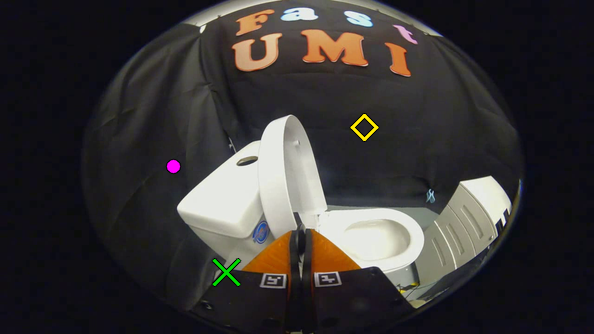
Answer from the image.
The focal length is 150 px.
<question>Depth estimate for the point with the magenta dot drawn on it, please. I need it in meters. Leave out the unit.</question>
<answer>0.609</answer>
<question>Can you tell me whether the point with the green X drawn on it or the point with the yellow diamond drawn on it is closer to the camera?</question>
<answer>point with the green X drawn on it</answer>
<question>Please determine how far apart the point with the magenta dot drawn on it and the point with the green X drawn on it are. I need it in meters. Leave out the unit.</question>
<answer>0.860</answer>
